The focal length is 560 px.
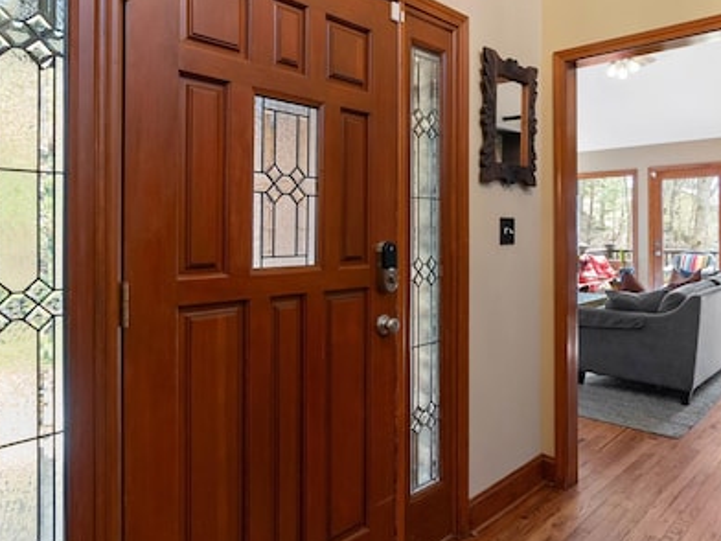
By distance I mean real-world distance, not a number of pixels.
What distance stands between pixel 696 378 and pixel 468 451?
2.44m

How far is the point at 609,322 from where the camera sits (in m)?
4.05

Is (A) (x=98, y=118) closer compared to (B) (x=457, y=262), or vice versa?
(A) (x=98, y=118)

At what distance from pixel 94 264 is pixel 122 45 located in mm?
488

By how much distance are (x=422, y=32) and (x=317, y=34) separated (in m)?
0.54

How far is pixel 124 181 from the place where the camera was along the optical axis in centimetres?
128

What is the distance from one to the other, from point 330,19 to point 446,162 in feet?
2.36

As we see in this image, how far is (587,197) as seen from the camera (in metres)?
8.54

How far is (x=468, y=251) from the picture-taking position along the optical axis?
2.20 metres

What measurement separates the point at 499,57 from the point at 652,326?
246 centimetres

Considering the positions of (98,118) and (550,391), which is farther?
(550,391)

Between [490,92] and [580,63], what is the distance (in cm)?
63

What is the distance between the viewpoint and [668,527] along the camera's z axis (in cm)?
228

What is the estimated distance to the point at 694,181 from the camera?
7239 millimetres

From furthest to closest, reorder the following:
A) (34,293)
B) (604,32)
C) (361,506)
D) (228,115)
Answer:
(604,32)
(361,506)
(228,115)
(34,293)

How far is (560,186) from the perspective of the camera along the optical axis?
8.37 feet

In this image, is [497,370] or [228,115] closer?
[228,115]

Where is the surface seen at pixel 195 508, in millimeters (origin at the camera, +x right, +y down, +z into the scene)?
(-403, 587, 1458)

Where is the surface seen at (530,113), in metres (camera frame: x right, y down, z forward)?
(0.79, -0.73, 2.48)

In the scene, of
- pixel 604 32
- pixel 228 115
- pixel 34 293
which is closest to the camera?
pixel 34 293

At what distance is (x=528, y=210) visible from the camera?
253 centimetres

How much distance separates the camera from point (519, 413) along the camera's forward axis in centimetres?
254

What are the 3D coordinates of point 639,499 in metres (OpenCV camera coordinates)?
(1.27, 1.04, 2.52)
